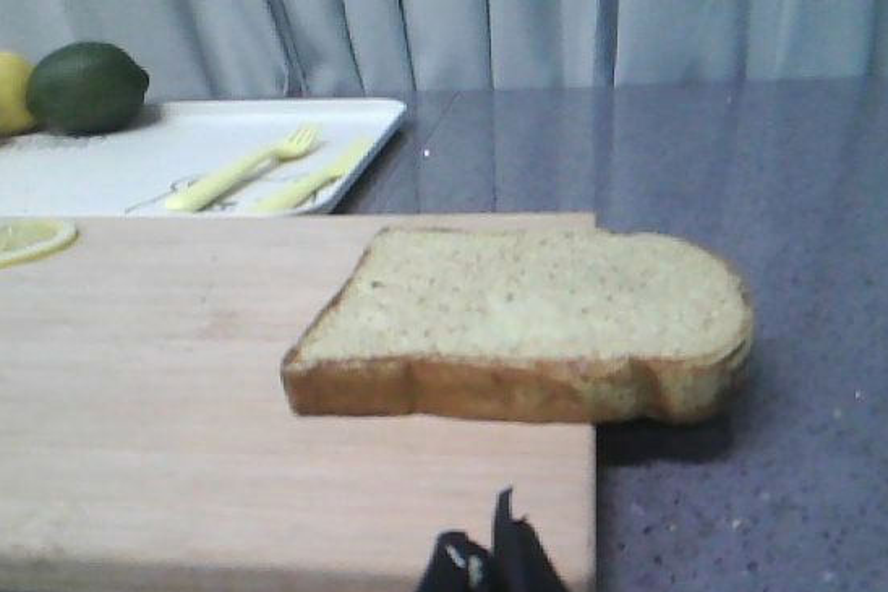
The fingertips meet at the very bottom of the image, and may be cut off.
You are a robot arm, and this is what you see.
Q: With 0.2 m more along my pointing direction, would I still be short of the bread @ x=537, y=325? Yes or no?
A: No.
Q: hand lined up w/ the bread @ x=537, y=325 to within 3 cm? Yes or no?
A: Yes.
